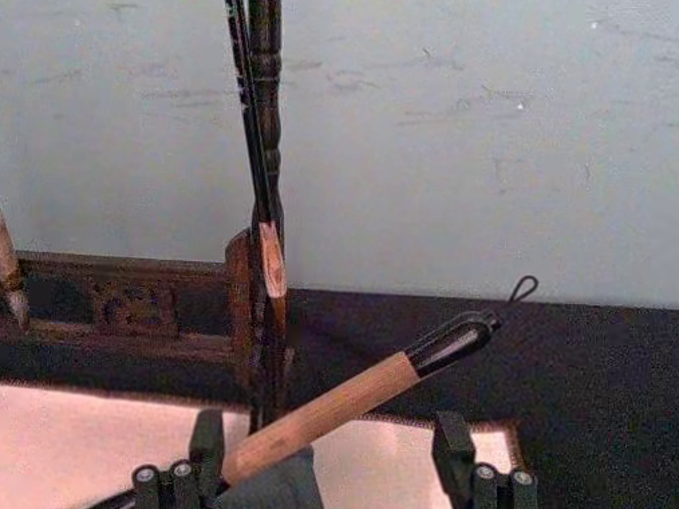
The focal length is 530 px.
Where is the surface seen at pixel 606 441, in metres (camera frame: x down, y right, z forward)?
(0.107, 0.153, 0.310)

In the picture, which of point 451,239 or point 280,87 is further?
point 451,239

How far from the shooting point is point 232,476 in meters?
0.199

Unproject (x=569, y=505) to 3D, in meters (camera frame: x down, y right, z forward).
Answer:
(0.128, 0.117, 0.274)

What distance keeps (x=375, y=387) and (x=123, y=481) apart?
170mm

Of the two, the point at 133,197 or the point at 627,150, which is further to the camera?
the point at 133,197

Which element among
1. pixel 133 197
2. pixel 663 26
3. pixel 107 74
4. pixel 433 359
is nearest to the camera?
pixel 433 359

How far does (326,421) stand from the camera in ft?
0.651

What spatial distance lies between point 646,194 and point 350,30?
0.796 feet

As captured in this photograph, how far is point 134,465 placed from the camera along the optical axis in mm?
284

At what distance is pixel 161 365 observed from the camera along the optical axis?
0.342 metres

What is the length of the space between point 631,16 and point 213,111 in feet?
0.927

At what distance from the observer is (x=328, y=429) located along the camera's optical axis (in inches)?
7.88

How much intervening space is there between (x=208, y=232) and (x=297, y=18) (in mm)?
182

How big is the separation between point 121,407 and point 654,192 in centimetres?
39.3

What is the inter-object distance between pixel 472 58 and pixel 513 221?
12.6 centimetres

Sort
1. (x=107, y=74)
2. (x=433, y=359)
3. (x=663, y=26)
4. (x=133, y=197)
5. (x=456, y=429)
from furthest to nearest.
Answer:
(x=133, y=197) > (x=107, y=74) > (x=663, y=26) > (x=433, y=359) > (x=456, y=429)

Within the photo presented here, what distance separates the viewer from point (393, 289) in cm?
44.6

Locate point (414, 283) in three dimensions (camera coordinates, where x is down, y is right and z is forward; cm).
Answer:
(2.4, 6.1, 44.1)

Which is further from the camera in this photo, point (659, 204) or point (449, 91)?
point (659, 204)

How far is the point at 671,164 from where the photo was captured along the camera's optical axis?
38.2cm

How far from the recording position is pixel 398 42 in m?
0.356

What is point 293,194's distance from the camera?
413 millimetres
